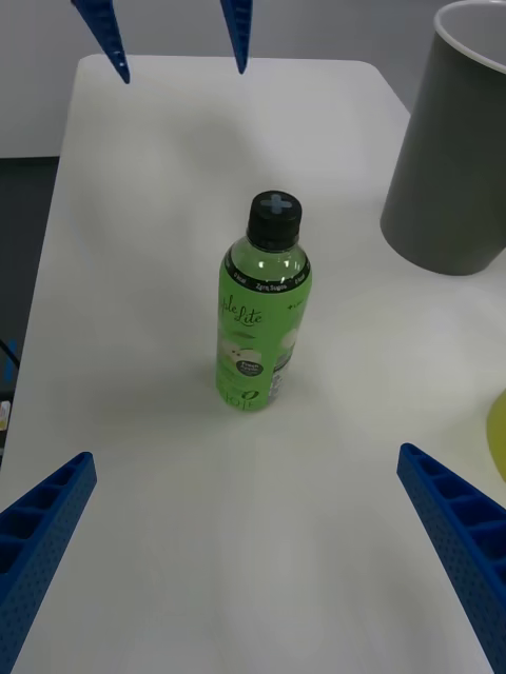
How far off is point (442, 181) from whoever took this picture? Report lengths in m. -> 0.444
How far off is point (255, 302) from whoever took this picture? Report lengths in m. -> 0.260
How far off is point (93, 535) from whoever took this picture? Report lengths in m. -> 0.305
